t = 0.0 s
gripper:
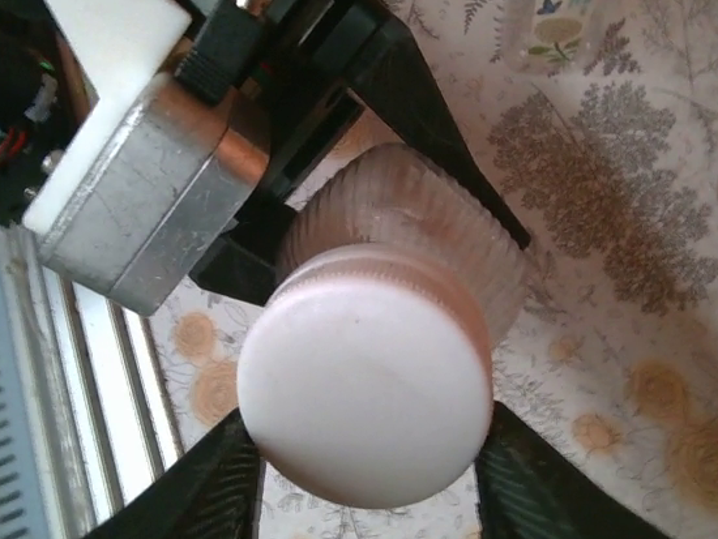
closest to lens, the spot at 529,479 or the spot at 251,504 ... The spot at 529,479
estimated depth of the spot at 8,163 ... 356 millimetres
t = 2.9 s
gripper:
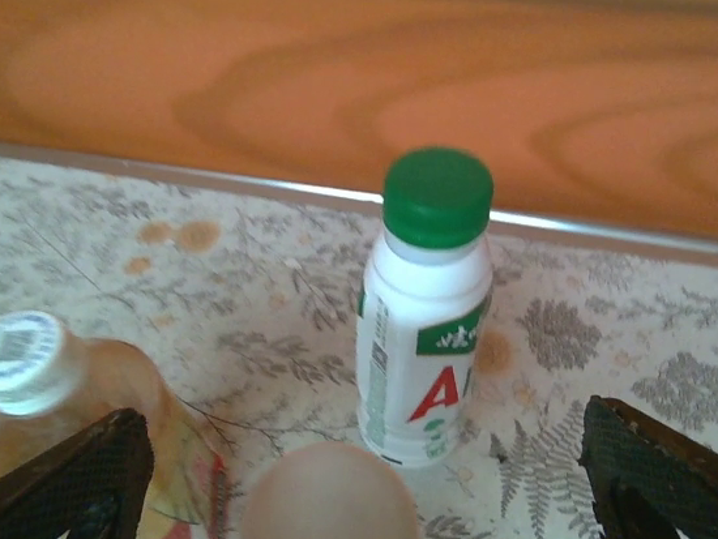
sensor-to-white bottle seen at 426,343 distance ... 212 millimetres
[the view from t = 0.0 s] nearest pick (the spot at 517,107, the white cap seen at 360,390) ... The white cap seen at 360,390
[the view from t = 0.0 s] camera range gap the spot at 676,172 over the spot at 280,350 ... 209 millimetres
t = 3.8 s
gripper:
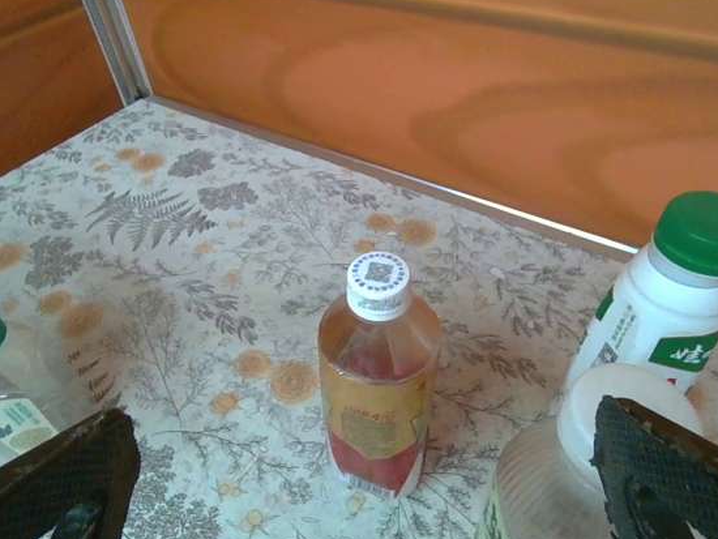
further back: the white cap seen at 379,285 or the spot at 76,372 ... The spot at 76,372
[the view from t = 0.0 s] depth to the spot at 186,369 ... 312 millimetres
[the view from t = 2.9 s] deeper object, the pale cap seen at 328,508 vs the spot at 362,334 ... The spot at 362,334
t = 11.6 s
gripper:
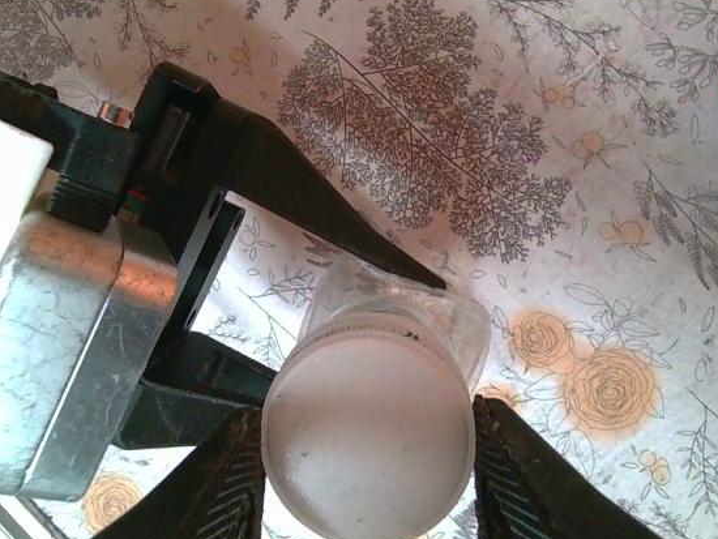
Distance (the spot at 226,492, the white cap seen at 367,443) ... 25 millimetres
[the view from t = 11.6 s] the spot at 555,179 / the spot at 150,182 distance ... 190 millimetres
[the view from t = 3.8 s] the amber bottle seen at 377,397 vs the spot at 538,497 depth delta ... 57 millimetres
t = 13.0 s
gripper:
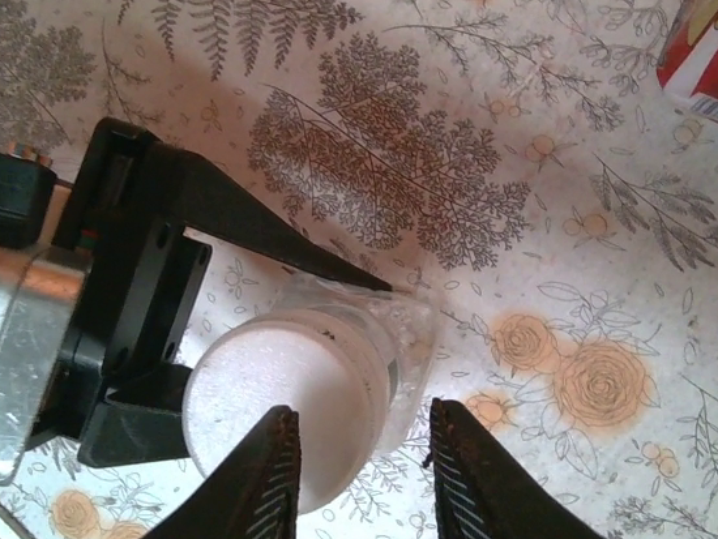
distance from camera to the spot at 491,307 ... 255 millimetres
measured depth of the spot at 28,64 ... 302 millimetres
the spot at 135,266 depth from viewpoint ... 147 millimetres
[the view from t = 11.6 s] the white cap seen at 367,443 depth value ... 90 millimetres
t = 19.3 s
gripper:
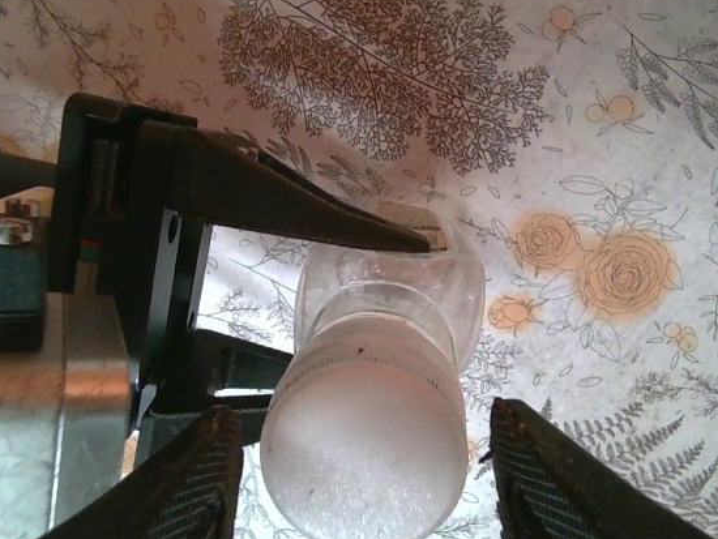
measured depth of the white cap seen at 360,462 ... 93 millimetres
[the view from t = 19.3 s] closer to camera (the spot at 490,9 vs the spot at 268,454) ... The spot at 268,454
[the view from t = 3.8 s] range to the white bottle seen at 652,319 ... 244 millimetres
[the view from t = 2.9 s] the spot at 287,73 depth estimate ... 434 millimetres
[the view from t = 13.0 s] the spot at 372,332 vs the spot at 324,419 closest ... The spot at 324,419
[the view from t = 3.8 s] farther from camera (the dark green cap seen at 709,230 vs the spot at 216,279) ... The spot at 216,279
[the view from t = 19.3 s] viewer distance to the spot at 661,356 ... 252 millimetres
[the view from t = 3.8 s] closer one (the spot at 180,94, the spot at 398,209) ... The spot at 398,209
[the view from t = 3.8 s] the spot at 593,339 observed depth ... 286 millimetres
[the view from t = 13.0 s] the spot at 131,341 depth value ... 159 millimetres
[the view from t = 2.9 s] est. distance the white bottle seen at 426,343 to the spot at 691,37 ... 300 millimetres
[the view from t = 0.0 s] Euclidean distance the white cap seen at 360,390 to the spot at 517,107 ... 281 millimetres
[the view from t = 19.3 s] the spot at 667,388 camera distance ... 255 millimetres
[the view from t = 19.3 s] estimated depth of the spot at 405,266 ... 148 millimetres
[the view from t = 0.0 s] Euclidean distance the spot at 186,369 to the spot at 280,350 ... 254 millimetres
